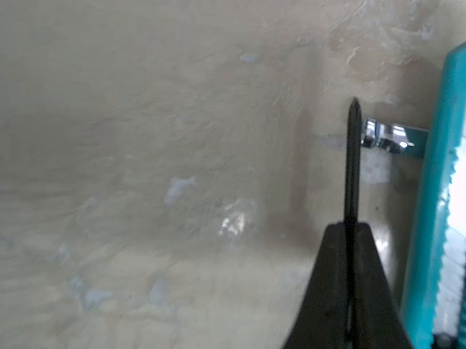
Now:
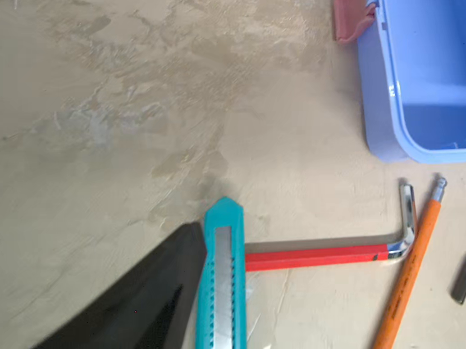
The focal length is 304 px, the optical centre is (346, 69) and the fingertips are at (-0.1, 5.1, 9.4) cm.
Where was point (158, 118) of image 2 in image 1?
out of view
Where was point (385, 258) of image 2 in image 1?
out of view
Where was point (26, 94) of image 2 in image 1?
out of view
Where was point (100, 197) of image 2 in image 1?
out of view
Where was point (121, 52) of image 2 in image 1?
out of view
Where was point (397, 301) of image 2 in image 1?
out of view
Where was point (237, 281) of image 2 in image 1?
out of view
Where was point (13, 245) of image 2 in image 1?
[136, 36]
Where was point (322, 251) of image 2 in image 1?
out of view
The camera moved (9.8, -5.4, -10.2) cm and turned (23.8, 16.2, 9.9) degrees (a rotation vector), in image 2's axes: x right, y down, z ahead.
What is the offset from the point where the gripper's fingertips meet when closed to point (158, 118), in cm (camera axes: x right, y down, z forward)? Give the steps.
In image 1: out of view, so can't triangulate
Estimated depth ≈ 22.6 cm
Right of the camera ≈ -14.0 cm
Down from the camera ≈ 3.4 cm
Offset = (right, down, depth) − fingertips = (-14.0, 3.4, 22.6) − (-0.1, 5.1, 9.4) = (-13.9, -1.7, 13.2) cm
Would closing now pinch that exact spot? no
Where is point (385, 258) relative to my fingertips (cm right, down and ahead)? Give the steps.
In image 1: out of view, so can't triangulate
Estimated depth ≈ 23.0 cm
Right of the camera ≈ 2.9 cm
Down from the camera ≈ 13.4 cm
Offset = (right, down, depth) − fingertips = (2.9, 13.4, 23.0) − (-0.1, 5.1, 9.4) = (3.0, 8.3, 13.6) cm
Would closing now pinch that exact spot? no
